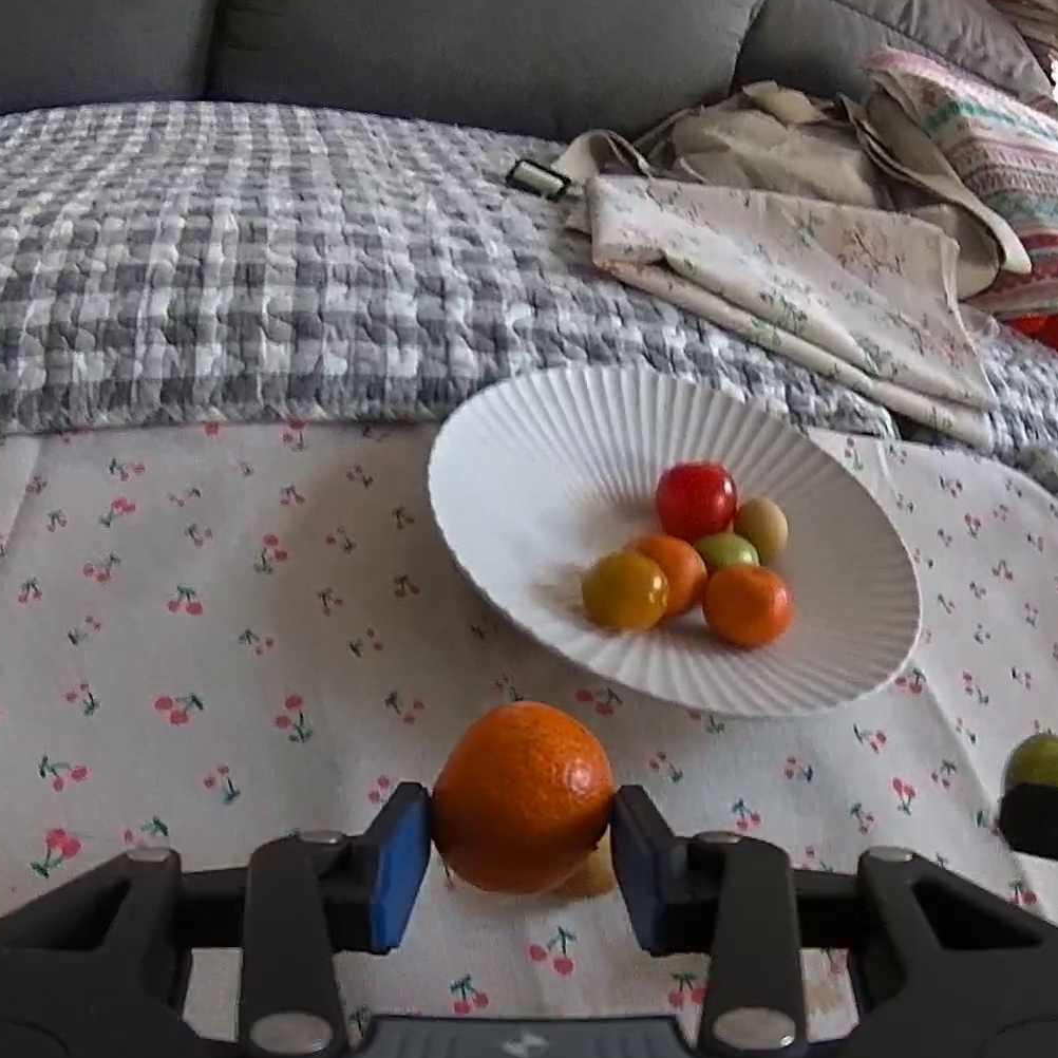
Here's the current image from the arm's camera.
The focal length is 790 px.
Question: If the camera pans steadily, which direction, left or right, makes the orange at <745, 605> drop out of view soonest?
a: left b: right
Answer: a: left

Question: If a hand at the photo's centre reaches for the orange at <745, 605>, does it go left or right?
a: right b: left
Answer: a: right

